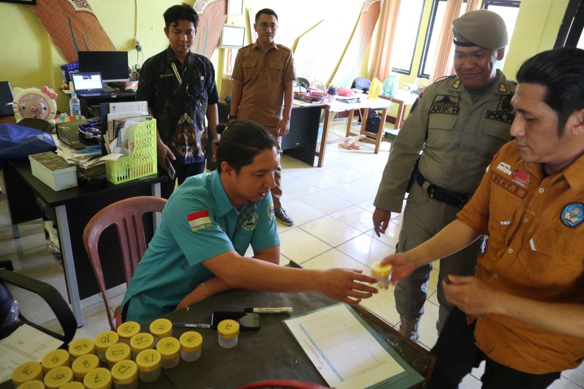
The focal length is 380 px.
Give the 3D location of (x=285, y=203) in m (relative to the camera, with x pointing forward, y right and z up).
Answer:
(3.80, -0.06, -0.09)

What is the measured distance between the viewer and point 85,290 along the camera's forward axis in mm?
2158

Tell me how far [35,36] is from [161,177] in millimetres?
3034

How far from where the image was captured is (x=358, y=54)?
7102 mm

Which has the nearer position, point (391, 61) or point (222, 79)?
point (222, 79)

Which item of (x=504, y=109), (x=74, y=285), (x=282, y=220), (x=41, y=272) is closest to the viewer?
(x=504, y=109)

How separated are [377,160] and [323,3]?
2842mm

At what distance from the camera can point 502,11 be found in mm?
5852

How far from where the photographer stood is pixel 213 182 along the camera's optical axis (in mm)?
1296

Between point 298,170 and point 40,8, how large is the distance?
320 cm

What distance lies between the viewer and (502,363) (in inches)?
45.8

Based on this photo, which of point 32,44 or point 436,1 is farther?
point 436,1

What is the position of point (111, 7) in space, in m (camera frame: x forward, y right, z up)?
(4.22, -2.00, 2.08)

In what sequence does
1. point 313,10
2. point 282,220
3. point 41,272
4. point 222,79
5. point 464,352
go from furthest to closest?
point 313,10 > point 222,79 > point 282,220 > point 41,272 > point 464,352

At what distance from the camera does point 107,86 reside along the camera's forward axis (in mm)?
4117

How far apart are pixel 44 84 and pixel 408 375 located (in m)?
4.61

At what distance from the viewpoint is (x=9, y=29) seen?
3754mm

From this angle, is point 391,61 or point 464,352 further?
point 391,61

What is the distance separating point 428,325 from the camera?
2344 mm

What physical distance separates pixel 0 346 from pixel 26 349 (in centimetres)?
8

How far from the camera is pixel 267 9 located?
10.1 ft

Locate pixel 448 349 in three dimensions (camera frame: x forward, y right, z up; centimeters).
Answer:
(134, 55, -55)

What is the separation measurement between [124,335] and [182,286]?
0.37 meters
